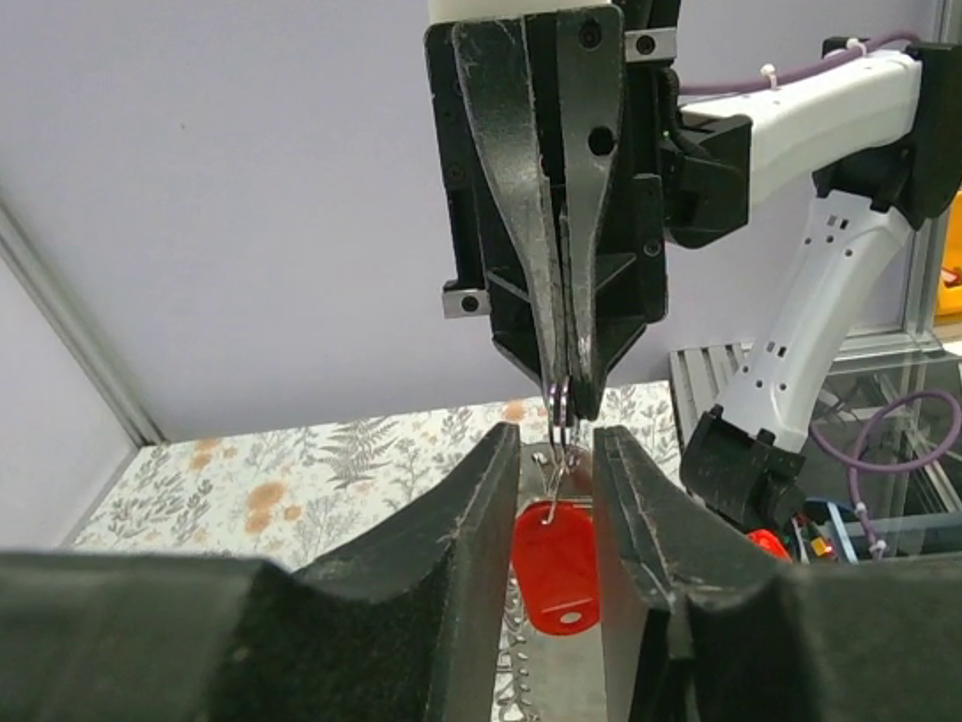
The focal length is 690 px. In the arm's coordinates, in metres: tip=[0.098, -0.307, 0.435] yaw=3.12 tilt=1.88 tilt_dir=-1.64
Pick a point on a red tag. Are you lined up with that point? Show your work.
Red tag: at (554, 556)
Where the gripper would land if lowered vertically: (562, 492)
Error right in the image: about -0.004 m
Error up in the image: about -0.007 m
Image right, in the arm's axes = (cos(yaw), sin(yaw)) = (cos(3.12), sin(3.12)) = (-1.000, 0.022)
Image up, in the arm's axes = (-sin(yaw), cos(yaw)) = (-0.022, -1.000)
Move = error right * image right + error up * image up = -0.004 * (-1.000, 0.022) + (-0.007) * (-0.022, -1.000) = (0.004, 0.007) m
Target = tip + move = (0.098, -0.307) + (0.004, 0.007) = (0.102, -0.300) m
Length of the move = sqrt(0.004^2 + 0.007^2) = 0.008 m
Lined up (within 0.02 m)? 0.008 < 0.02, so yes
